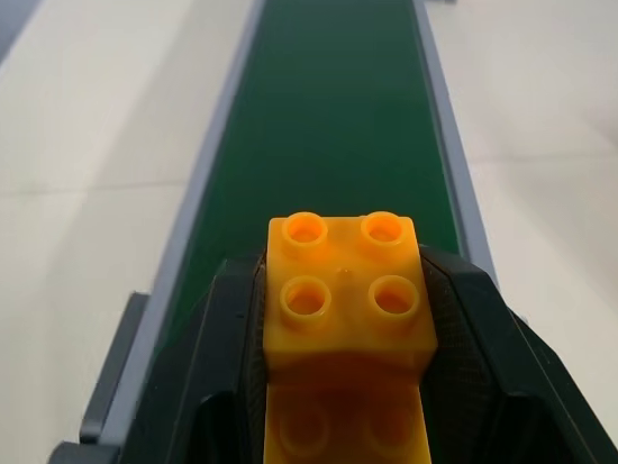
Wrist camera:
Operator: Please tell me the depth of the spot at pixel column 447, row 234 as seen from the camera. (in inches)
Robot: 4.5 in
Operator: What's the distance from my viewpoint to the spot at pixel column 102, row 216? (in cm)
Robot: 23.5 cm
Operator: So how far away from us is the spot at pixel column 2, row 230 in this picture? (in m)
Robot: 0.224 m
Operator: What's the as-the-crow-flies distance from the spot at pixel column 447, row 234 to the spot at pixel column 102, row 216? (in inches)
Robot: 7.5 in
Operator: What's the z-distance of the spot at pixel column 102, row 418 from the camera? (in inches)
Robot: 3.4 in
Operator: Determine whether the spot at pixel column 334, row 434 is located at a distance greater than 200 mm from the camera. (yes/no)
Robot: no
